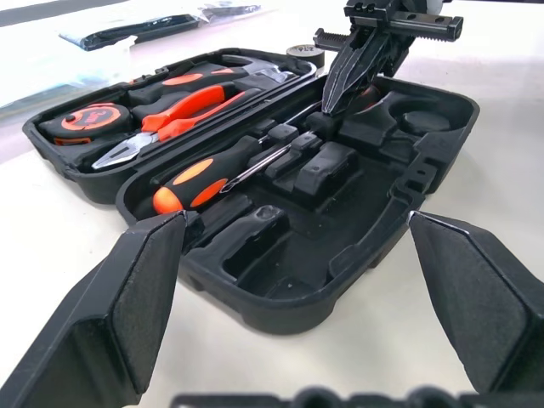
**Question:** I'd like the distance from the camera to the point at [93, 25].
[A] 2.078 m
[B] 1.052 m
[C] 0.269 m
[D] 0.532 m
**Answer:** D

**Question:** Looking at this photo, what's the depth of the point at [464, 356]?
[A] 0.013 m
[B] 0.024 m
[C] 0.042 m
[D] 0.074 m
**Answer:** D

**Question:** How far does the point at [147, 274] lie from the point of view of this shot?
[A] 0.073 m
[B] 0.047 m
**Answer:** A

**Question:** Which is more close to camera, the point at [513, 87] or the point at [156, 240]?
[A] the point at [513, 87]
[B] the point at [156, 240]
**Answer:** B

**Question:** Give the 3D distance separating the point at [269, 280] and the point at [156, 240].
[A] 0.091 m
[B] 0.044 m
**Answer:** A

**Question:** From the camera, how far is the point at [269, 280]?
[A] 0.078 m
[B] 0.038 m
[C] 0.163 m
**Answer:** C

